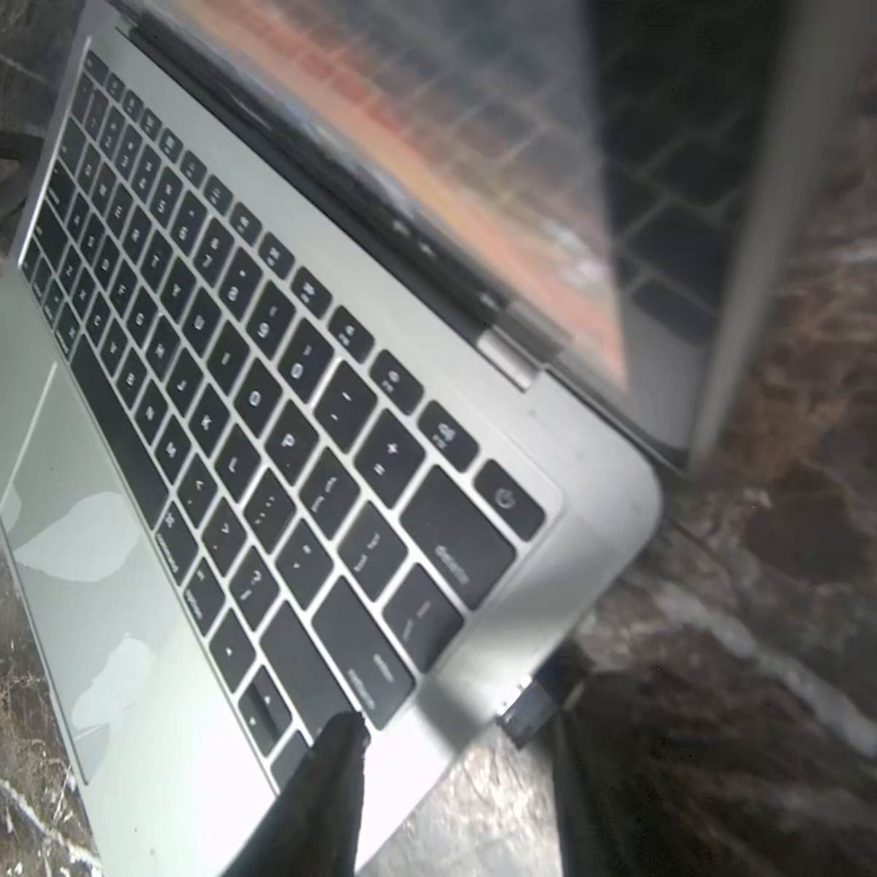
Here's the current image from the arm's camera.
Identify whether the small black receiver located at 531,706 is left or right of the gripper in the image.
Right.

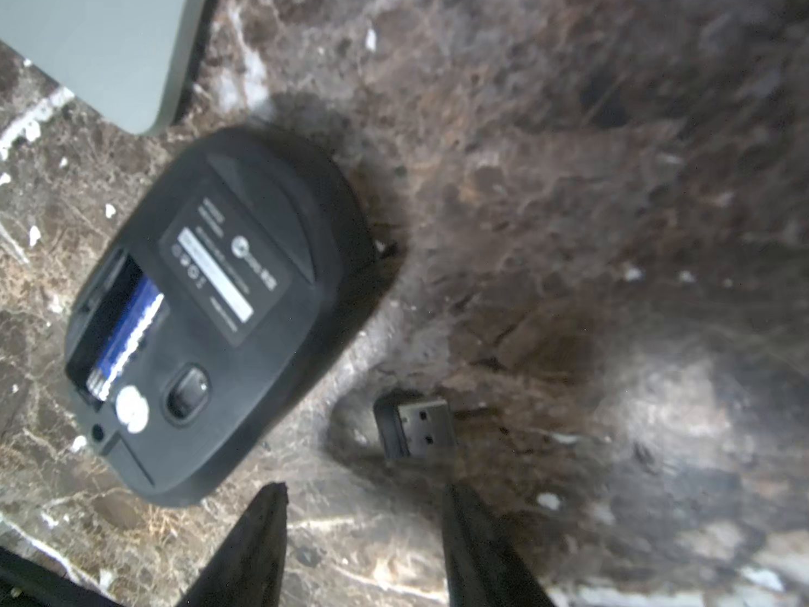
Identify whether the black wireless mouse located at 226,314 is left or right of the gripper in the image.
Left.

